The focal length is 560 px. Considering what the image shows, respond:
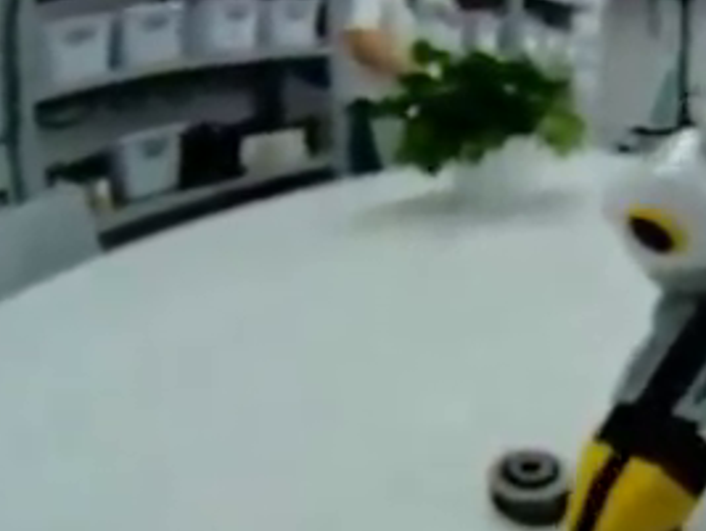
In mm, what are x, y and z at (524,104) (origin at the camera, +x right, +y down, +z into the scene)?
(252, -264, 842)

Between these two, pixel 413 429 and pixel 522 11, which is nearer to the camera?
pixel 413 429

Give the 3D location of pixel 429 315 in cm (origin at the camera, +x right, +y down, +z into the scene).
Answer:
(7.2, 4.7, 51.9)

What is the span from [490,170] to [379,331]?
0.528 metres

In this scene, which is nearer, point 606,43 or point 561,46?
point 561,46

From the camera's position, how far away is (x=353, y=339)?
0.489 m

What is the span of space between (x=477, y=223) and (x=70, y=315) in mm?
625

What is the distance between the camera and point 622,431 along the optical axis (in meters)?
0.212

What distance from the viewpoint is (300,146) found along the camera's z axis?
2.821 metres

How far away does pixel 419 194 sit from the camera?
116.4cm

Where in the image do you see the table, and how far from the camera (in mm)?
(196, 442), 369 mm

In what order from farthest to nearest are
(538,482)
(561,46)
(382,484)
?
(561,46) → (382,484) → (538,482)

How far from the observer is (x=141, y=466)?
0.351 metres

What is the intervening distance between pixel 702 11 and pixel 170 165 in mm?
4653

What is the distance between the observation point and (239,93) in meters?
2.858

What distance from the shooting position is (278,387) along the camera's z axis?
1.401 ft

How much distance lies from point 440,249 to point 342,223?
10.80 inches

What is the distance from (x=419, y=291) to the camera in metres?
0.589

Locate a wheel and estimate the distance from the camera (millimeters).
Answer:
(527, 484), 246 millimeters
